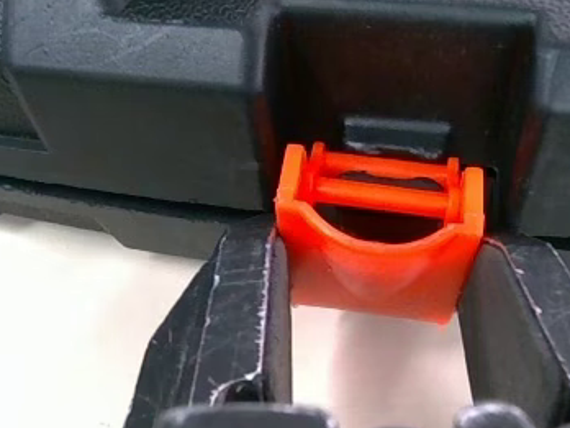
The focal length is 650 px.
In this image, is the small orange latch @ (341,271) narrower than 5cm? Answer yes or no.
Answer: Yes.
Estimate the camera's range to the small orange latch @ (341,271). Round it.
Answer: Around 0.09m.
